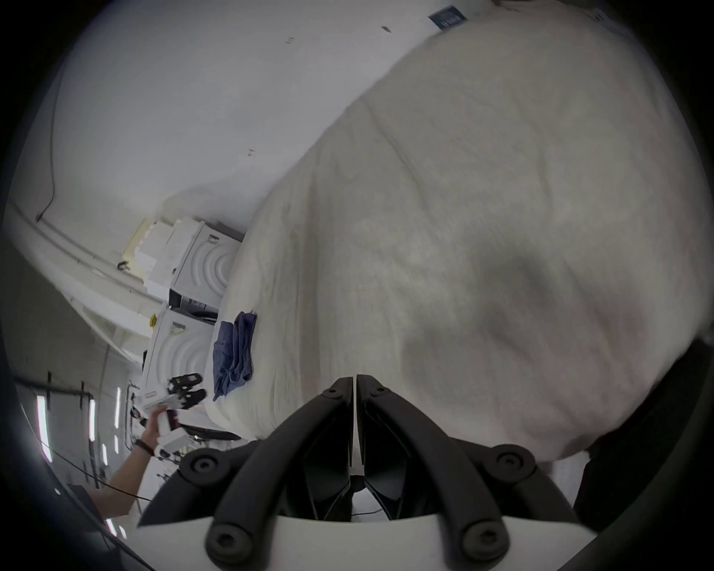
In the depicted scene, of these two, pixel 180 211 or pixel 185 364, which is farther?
pixel 180 211

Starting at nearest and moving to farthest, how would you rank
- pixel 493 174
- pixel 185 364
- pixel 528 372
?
1. pixel 528 372
2. pixel 493 174
3. pixel 185 364

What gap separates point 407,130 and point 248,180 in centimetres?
121.8

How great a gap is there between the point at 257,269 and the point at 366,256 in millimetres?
450

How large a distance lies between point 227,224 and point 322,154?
120.2 cm

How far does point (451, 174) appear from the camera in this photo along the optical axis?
0.602 feet

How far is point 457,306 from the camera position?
0.142 m

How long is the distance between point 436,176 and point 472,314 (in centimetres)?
15.1

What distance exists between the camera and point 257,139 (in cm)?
90.9

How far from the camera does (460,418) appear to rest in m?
0.111

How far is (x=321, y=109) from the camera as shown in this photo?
2.671 feet

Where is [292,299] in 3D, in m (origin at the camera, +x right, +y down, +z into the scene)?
(-0.106, 0.022, 0.335)

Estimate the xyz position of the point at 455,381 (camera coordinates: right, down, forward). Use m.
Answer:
(0.066, 0.064, 0.124)

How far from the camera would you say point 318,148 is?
66.6cm

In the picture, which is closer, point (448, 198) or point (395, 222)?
point (448, 198)

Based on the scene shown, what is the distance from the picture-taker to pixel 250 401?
340mm

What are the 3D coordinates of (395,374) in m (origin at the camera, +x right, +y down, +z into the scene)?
(0.031, 0.072, 0.159)

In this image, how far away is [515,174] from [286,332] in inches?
13.80

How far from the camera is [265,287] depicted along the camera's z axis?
1.511 ft

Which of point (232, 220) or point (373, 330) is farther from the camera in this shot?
point (232, 220)

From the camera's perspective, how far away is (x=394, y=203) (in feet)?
0.757

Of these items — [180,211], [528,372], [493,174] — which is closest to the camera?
[528,372]

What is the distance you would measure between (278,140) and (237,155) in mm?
278
